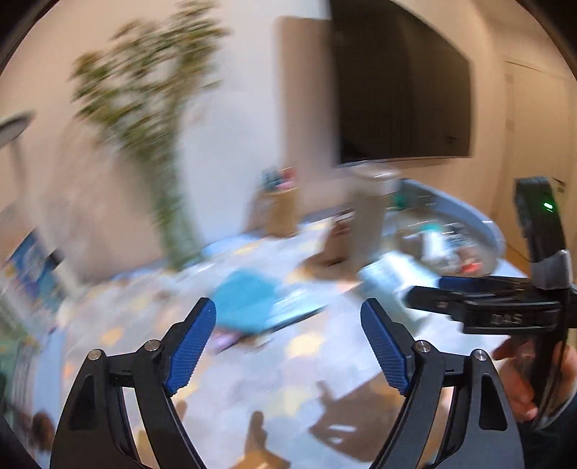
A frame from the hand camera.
Q: Compute the depth of point (342,415) in camera coordinates. (in inches) Just the number.
A: 7.5
Q: How far off is point (148,350) from whoever took this picture, in inches? Just the number.
A: 2.6
Q: Depth to point (119,272), please. (in inches) Just the number.
A: 17.4
